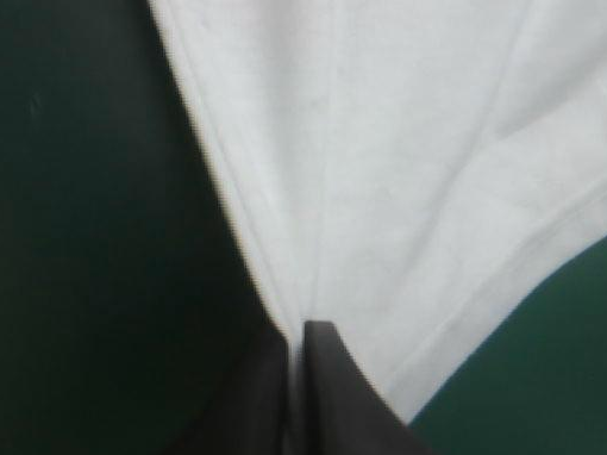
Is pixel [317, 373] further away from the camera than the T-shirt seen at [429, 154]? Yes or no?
No
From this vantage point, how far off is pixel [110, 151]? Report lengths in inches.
Pixel [110, 151] sits about 6.1 inches away.
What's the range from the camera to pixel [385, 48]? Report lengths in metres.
Pixel [385, 48] sits about 0.166 metres away.
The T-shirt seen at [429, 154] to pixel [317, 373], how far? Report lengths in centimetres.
That's roughly 10.0 centimetres.
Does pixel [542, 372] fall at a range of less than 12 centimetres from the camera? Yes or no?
No
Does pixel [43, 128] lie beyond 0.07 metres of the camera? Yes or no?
Yes
